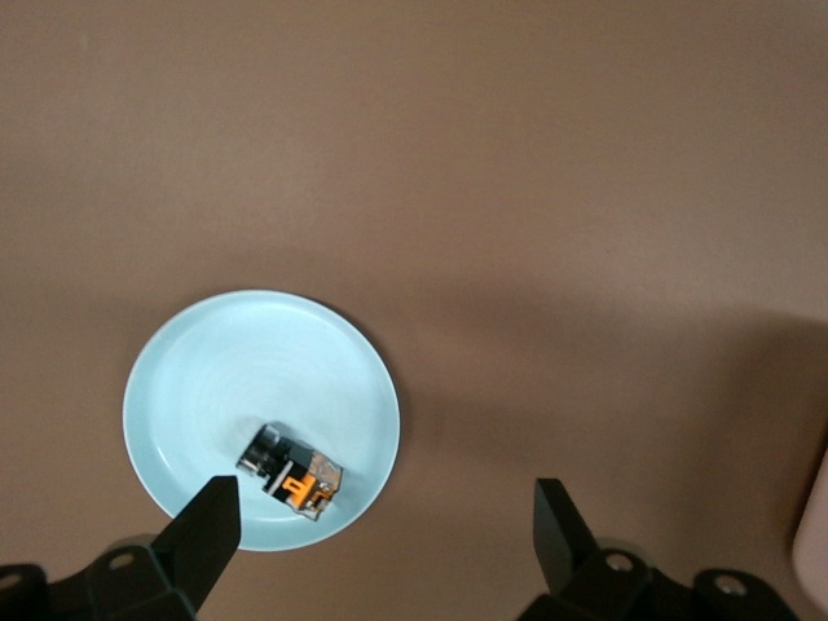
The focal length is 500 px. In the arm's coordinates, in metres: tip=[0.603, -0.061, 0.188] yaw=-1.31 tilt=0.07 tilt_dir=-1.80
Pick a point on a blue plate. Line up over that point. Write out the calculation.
Blue plate: pixel (242, 361)
Going straight down, the gripper lands at: (385, 375)
Gap right in the picture ≈ -0.100 m
Gap up in the picture ≈ 0.009 m
Picture right, in the arm's axes = (cos(yaw), sin(yaw)) = (cos(-1.31), sin(-1.31)) = (0.258, -0.966)
Picture up, in the arm's axes = (-sin(yaw), cos(yaw)) = (0.966, 0.258)
Move = gap right × picture right + gap up × picture up = -0.100 × (0.258, -0.966) + 0.009 × (0.966, 0.258) = (-0.017, 0.099) m
Goal = tip + move = (0.603, -0.061) + (-0.017, 0.099) = (0.586, 0.038) m
Distance to move = √((-0.017)² + 0.099²) = 0.100 m
Lined up before the move (within 0.02 m)? 0.100 ≥ 0.02, so no
